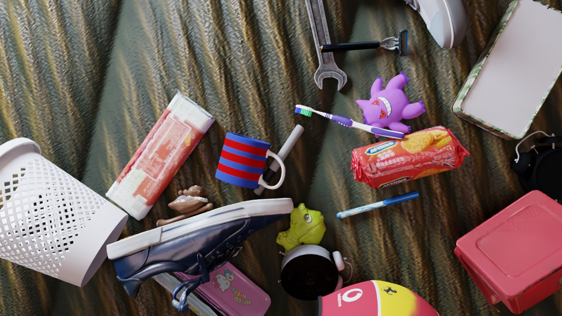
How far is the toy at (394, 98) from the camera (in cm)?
65.2
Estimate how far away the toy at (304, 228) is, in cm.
68.5
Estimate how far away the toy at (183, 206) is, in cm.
69.5
